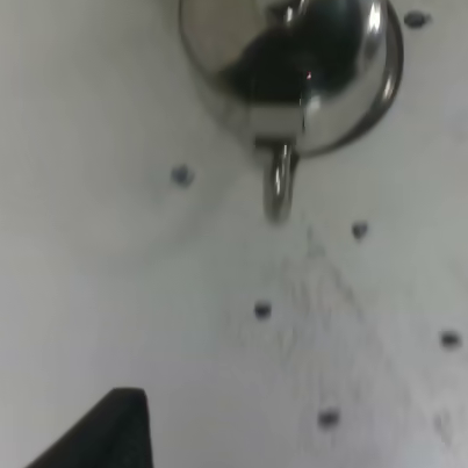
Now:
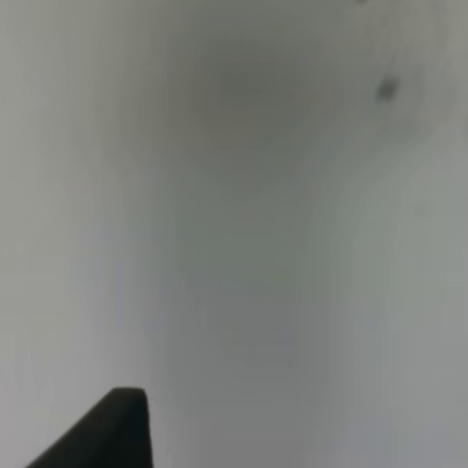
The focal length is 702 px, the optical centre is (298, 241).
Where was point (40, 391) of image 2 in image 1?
out of view
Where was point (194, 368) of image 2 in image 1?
out of view
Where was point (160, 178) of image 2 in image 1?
out of view
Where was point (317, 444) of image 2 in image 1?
out of view
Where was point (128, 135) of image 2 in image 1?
out of view
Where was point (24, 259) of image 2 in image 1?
out of view
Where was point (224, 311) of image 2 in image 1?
out of view
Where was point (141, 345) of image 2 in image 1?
out of view
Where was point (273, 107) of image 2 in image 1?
out of view
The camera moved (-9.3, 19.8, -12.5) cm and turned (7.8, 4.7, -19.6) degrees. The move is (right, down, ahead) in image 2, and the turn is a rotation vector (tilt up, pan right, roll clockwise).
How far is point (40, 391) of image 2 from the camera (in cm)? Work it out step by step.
In image 1: out of view, so can't triangulate
Depth: about 34.5 cm
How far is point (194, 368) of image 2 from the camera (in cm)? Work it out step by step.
In image 1: out of view, so can't triangulate
Depth: about 36.0 cm
